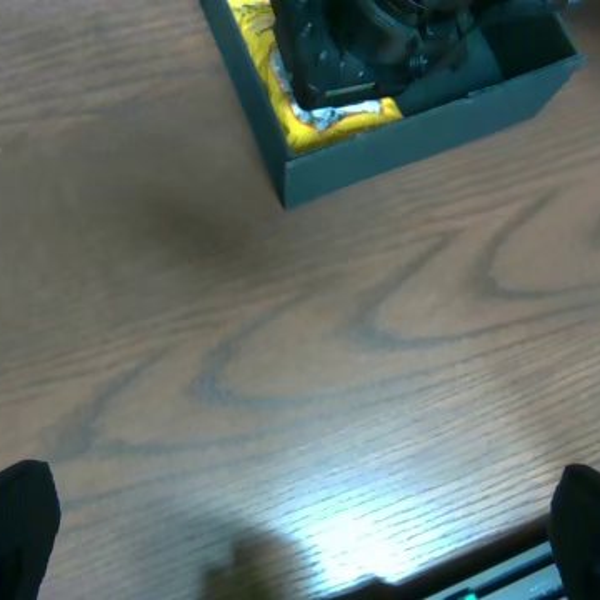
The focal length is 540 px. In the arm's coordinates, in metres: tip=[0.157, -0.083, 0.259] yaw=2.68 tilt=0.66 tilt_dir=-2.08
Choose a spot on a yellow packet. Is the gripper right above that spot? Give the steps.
Yellow packet: at (315, 127)
Going straight down, the gripper lands at: (282, 433)
Error right in the image: about 0.016 m
Error up in the image: about 0.183 m
Image right, in the arm's axes = (cos(yaw), sin(yaw)) = (cos(2.68), sin(2.68)) = (-0.895, 0.445)
Image up, in the arm's axes = (-sin(yaw), cos(yaw)) = (-0.445, -0.895)
Move = error right * image right + error up * image up = 0.016 * (-0.895, 0.445) + 0.183 * (-0.445, -0.895) = (-0.096, -0.157) m
New position = tip + move = (0.157, -0.083) + (-0.096, -0.157) = (0.061, -0.240) m
Distance to move = sqrt((-0.096)^2 + (-0.157)^2) = 0.184 m
Lined up (within 0.02 m)? 0.184 >= 0.02, so no
